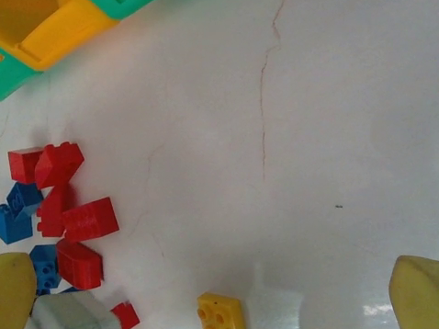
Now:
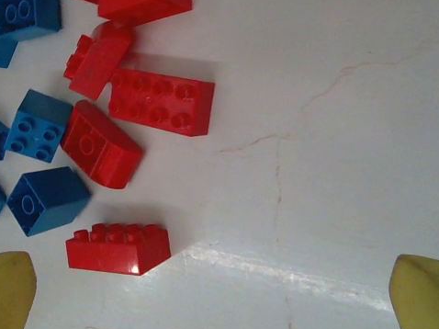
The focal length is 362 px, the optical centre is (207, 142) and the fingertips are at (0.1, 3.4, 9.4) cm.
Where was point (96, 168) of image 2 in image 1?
[76, 280]
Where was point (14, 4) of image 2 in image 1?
[13, 198]
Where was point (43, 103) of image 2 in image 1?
[41, 251]
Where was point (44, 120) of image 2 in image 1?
[41, 262]
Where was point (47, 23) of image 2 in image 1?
[32, 201]
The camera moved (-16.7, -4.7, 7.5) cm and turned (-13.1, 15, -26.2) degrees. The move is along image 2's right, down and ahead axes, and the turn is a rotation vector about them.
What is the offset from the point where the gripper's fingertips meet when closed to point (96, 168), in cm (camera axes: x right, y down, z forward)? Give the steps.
In image 1: (76, 280)
Lens distortion: small
Without the rotation = (76, 280) rotated by (13.1, -15, 26.2) degrees = (-71, 106)
Shift in x = -71 - 96 = -167 px
Pixels from centre = -71 - 207 = -278 px
Depth = (focal length * move right - pixels from centre * move ahead) / shift = (362 * (-16.7) - (-278) * 7.5) / (-167) = (-6045.4 - (-2085)) / (-167) = -3960.4 / (-167) = 23.7 cm
Right of the camera = (x - centre x) * depth / focal length = (96 - 207) * 23.7 / 362 = -7.3 cm
Down from the camera = (y - centre y) * depth / focal length = (168 - 142) * 23.7 / 362 = 1.7 cm
Offset = (right, down, depth) - fingertips = (-7.3, 1.7, 23.7) - (0.1, 3.4, 9.4) = (-7.4, -1.7, 14.3) cm
Would the fingertips close on that exact spot? no
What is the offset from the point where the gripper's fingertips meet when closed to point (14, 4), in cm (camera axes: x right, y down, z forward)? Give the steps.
In image 1: (13, 198)
Lens distortion: small
Without the rotation = (13, 198) rotated by (13.1, -15, 26.2) degrees = (-122, -18)
Shift in x = -122 - 14 = -136 px
Pixels from centre = -122 - 207 = -329 px
Depth = (focal length * move right - pixels from centre * move ahead) / shift = (362 * (-16.7) - (-329) * 7.5) / (-136) = (-6045.4 - (-2467.5)) / (-136) = -3577.9 / (-136) = 26.3 cm
Right of the camera: about -14.2 cm
Down from the camera: about -10.2 cm
Offset = (right, down, depth) - fingertips = (-14.2, -10.2, 26.3) - (0.1, 3.4, 9.4) = (-14.3, -13.6, 16.9) cm
Would the fingertips close on that exact spot? no
